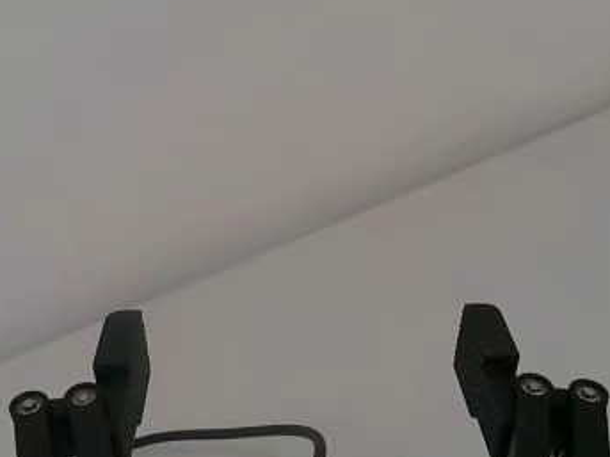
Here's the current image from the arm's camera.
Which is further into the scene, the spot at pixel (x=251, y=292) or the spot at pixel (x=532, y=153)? the spot at pixel (x=532, y=153)
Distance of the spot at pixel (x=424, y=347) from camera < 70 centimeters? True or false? true
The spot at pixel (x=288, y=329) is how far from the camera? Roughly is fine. 45 centimeters
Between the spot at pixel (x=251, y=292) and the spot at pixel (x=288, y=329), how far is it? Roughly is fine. 5 centimeters
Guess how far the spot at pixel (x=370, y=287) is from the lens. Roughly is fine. 46 centimeters
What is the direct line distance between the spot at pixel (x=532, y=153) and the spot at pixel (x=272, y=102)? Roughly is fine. 23 centimeters
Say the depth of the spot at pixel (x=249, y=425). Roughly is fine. 39 centimeters
